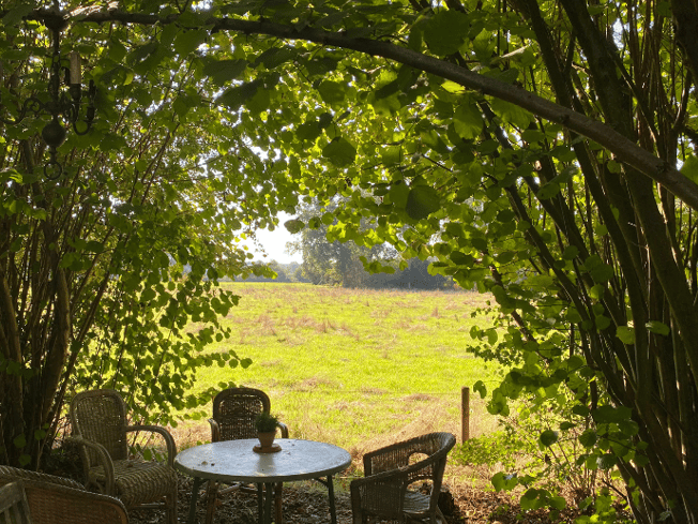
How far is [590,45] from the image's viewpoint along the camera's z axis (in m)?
1.34

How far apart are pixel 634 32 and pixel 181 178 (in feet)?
9.09

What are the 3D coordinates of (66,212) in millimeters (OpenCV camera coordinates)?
(-1659, -290, 3352)

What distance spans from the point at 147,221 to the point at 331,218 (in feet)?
3.54

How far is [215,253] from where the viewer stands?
3364 mm

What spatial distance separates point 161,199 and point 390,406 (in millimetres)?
7338

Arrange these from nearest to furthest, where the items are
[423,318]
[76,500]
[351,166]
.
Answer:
1. [76,500]
2. [351,166]
3. [423,318]

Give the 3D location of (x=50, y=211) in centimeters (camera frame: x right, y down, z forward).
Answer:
(-179, -30, 342)

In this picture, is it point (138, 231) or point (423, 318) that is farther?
point (423, 318)

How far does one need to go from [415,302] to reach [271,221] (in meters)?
18.2

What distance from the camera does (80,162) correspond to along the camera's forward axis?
255 centimetres

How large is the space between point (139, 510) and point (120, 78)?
2.73 m

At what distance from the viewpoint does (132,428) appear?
3622mm

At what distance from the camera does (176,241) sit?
307 cm

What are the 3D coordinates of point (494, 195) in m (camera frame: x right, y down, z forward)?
(0.34, -0.15, 1.36)

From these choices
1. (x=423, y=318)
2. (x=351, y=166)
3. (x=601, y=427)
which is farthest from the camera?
(x=423, y=318)

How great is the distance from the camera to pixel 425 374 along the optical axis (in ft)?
40.4

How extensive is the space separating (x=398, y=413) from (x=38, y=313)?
23.2 ft

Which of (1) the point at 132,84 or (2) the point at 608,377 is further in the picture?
(1) the point at 132,84

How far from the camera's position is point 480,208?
10.2 ft

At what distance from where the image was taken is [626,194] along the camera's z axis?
4.65 feet

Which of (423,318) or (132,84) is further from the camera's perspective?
(423,318)

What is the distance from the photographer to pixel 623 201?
1.40 metres
